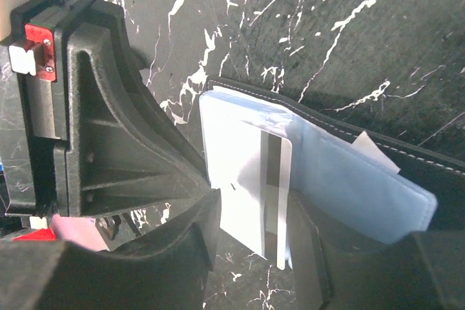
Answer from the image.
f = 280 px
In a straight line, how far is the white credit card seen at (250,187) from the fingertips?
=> About 8 millimetres.
